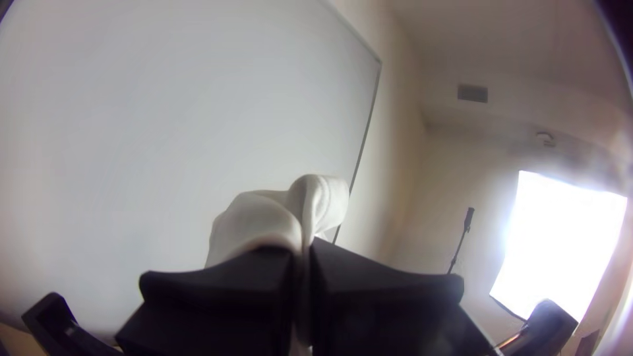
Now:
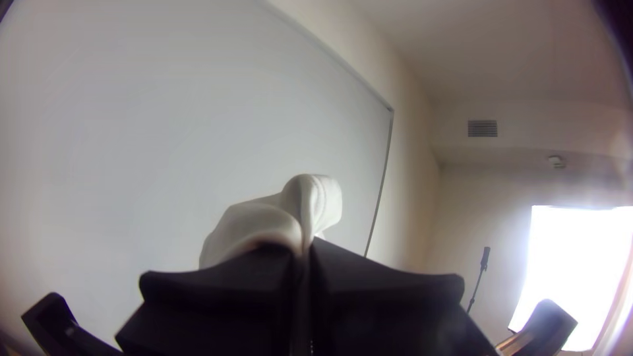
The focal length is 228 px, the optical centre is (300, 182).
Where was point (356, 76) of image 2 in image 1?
[344, 23]
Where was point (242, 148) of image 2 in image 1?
[221, 83]
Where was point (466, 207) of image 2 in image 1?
[451, 169]
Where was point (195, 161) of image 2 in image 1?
[172, 95]
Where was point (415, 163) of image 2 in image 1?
[401, 118]
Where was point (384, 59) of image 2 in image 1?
[374, 12]
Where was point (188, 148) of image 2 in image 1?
[165, 82]
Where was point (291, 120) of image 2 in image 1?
[273, 59]
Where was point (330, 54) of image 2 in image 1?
[317, 0]
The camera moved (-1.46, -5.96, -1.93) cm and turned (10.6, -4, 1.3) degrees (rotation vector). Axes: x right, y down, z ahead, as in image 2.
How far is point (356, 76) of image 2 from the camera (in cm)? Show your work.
In image 1: (344, 23)
Lens distortion: too large to triangulate
Estimated depth ≈ 91.7 cm
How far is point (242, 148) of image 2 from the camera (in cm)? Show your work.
In image 1: (221, 83)
Lens distortion: too large to triangulate
Estimated depth ≈ 60.3 cm
